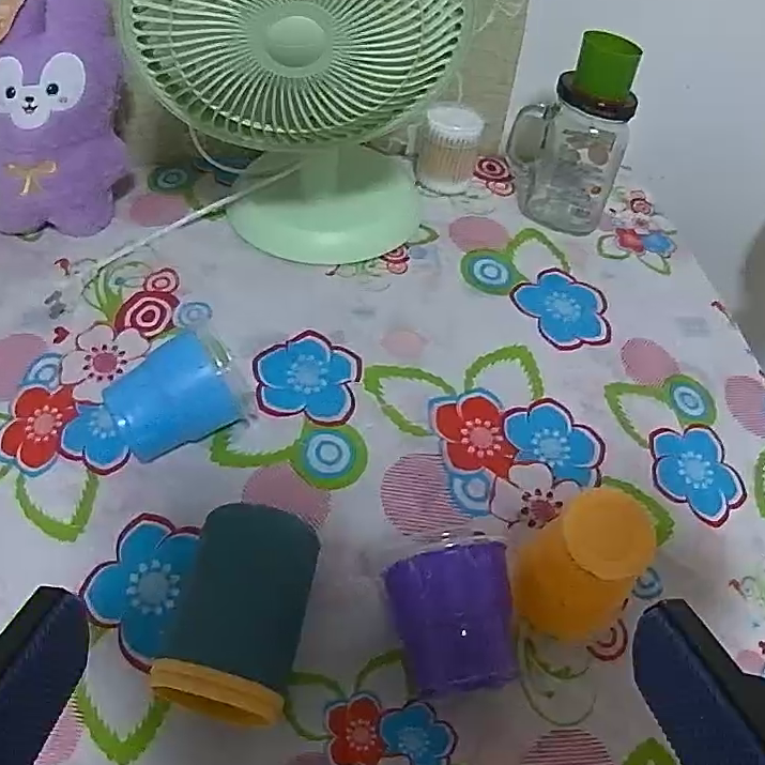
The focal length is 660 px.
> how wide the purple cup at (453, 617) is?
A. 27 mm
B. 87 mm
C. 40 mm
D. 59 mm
D
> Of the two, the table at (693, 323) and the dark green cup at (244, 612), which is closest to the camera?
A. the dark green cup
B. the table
A
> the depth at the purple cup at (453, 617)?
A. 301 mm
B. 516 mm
A
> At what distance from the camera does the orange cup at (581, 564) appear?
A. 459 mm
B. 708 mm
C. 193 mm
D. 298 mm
D
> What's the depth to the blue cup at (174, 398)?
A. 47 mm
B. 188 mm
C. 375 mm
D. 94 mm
C
